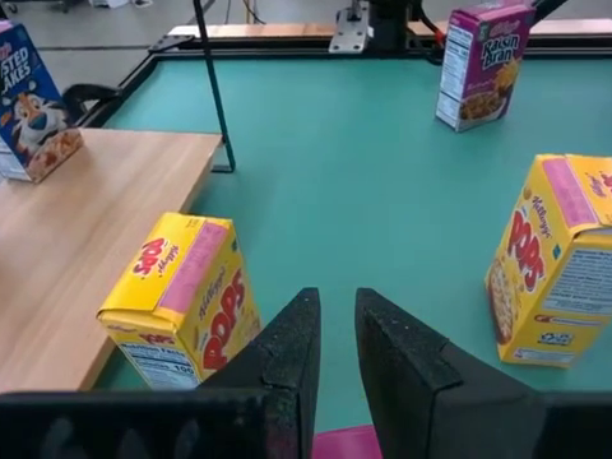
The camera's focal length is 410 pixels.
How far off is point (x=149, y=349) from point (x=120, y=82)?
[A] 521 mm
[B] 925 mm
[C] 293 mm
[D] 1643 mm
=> A
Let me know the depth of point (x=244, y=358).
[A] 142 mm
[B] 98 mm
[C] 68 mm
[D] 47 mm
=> C
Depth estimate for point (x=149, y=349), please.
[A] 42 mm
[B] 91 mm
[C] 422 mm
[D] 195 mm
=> D
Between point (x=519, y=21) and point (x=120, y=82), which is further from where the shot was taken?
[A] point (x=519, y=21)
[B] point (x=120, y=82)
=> B
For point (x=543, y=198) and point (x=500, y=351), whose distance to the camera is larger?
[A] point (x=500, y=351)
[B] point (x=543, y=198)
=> A
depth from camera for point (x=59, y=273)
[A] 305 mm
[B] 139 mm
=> A
